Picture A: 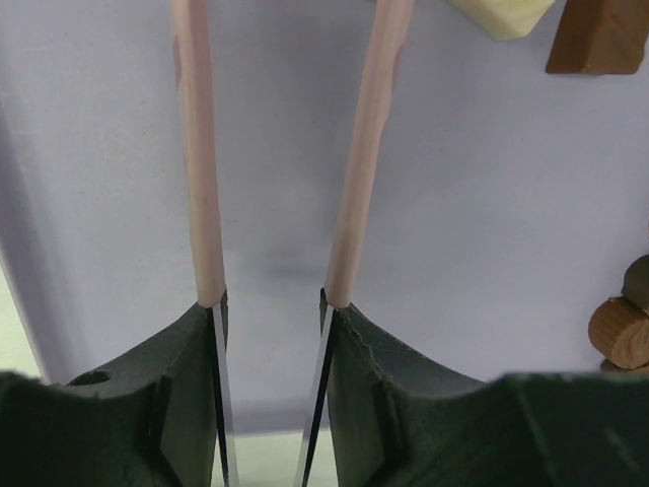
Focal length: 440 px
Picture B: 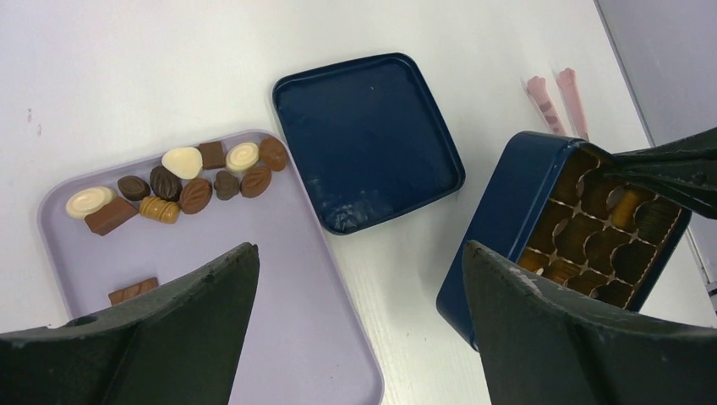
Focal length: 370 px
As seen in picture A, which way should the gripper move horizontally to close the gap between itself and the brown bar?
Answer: Right.
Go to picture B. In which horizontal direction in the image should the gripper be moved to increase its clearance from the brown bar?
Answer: Right.
